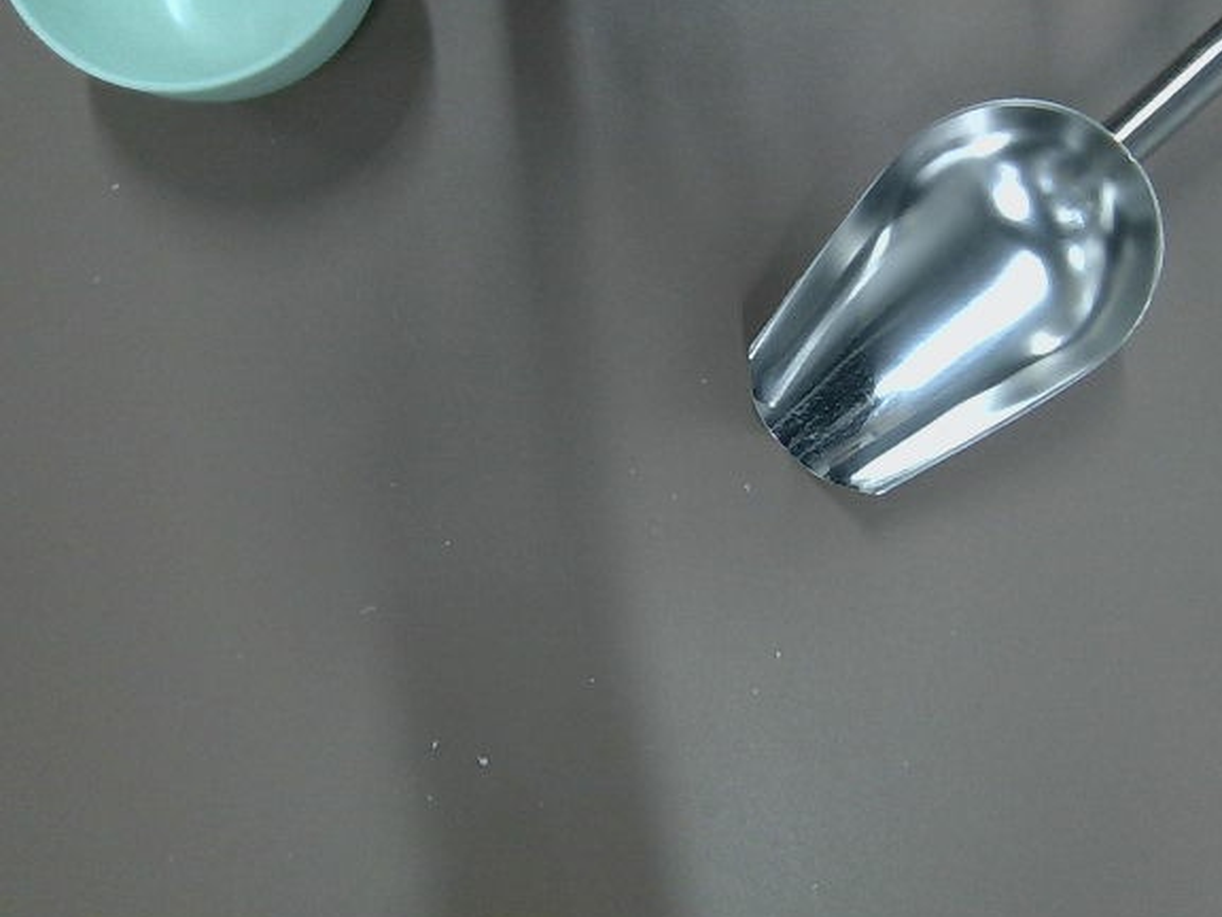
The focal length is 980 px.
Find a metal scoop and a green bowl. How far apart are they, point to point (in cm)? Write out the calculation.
Metal scoop: at (991, 268), depth ≈ 34.4 cm
Green bowl: at (200, 13), depth ≈ 37.1 cm
Offset in the image plane ≈ 30.8 cm
Depth offset = 37.1 - 34.4 = 2.7 cm
Distance = sqrt(offset in the image plane^2 + depth offset^2) = sqrt(30.8^2 + 2.7^2) = 30.9 cm
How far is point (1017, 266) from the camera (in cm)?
34.3
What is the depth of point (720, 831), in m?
0.369
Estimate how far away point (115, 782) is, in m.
0.379
